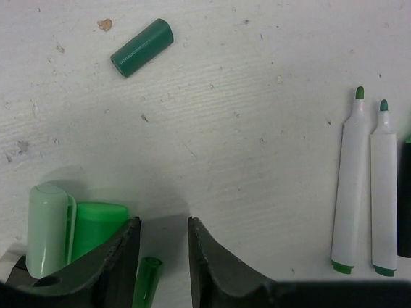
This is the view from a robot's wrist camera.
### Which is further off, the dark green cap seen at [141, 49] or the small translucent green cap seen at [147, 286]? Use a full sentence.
Of the dark green cap seen at [141, 49] and the small translucent green cap seen at [147, 286], the one sitting further away is the small translucent green cap.

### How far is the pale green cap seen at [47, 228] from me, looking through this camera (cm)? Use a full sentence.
The distance from the camera to the pale green cap seen at [47, 228] is 12.8 centimetres.

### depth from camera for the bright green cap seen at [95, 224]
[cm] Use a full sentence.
The distance from the camera to the bright green cap seen at [95, 224] comes out to 13.5 centimetres.

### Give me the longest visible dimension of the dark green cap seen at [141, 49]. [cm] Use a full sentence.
The real-world length of the dark green cap seen at [141, 49] comes to approximately 3.1 centimetres.

